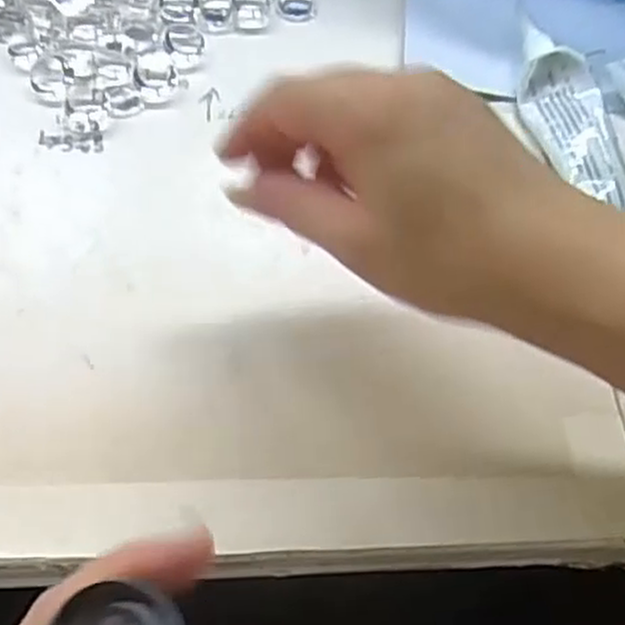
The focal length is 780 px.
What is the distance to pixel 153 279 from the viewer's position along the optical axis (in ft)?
1.060

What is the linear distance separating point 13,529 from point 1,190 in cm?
15.2

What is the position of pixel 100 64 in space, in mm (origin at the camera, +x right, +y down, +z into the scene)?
(-104, -121, 376)

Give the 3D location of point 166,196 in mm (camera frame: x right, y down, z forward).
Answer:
(-66, -52, 347)

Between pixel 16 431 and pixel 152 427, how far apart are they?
0.050 m

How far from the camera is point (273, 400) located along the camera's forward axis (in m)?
0.301

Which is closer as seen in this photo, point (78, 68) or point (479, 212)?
point (479, 212)

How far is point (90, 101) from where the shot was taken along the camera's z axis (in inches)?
14.39

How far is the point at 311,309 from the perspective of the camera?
1.011 ft

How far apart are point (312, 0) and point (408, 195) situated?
0.765 feet

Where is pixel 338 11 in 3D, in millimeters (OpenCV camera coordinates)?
(14, -161, 417)

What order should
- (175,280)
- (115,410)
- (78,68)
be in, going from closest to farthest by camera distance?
(115,410)
(175,280)
(78,68)

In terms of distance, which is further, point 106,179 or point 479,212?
point 106,179

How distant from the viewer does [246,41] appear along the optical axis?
0.399m

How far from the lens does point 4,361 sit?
0.297m

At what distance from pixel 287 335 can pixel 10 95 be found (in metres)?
0.186

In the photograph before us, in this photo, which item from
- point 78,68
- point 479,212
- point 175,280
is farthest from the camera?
point 78,68

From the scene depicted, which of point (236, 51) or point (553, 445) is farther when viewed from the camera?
point (236, 51)

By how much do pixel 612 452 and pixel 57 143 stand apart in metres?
0.273

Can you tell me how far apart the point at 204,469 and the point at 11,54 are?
232 mm

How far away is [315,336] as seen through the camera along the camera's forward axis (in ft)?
1.001

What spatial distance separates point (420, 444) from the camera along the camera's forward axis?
0.303m

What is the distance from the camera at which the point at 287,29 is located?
16.06 inches
